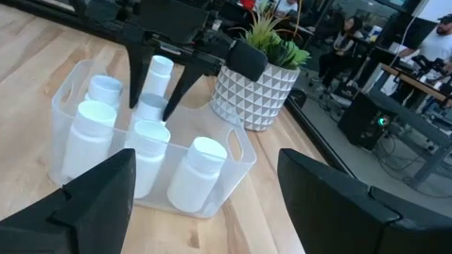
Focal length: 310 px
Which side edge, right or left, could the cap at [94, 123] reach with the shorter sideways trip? left
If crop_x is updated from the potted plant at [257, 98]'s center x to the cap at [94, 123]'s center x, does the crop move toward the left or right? left
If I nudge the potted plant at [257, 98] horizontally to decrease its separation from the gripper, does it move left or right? left
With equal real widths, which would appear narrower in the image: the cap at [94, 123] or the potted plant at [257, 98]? the potted plant
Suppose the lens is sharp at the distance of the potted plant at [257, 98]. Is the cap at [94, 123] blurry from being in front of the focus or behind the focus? in front of the focus
